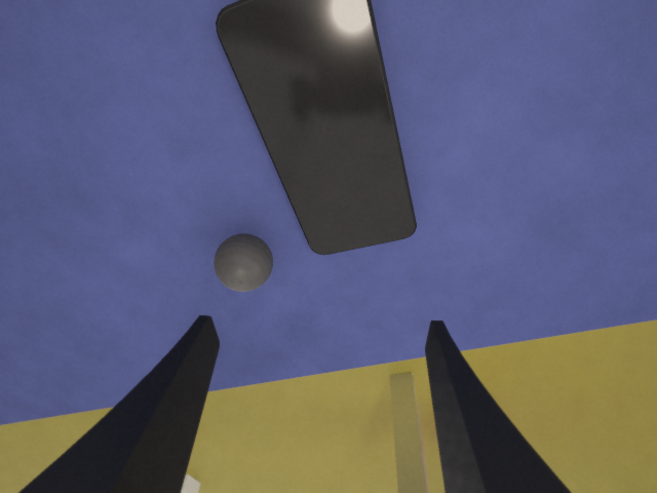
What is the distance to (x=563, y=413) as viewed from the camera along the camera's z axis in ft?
5.801

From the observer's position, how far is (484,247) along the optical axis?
0.818ft

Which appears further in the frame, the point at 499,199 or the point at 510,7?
the point at 499,199

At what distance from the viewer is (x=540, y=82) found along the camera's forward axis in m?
0.184

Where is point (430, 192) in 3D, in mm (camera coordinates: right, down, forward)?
(65, -34, 227)

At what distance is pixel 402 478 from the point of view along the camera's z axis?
1321 millimetres

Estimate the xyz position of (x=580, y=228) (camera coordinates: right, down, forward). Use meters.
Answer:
(0.165, -0.012, 0.235)

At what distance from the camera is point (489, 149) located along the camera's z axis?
0.207m

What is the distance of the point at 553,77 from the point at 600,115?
0.036 metres

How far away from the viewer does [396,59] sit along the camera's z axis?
18.2 cm

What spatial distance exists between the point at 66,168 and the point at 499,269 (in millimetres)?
304

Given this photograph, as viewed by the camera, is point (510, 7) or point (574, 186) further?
point (574, 186)

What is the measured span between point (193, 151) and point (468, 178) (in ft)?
0.556

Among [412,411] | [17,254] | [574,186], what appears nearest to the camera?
[574,186]

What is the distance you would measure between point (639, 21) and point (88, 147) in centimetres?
30.1

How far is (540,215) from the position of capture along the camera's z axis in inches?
9.10

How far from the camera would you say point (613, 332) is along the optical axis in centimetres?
139.3
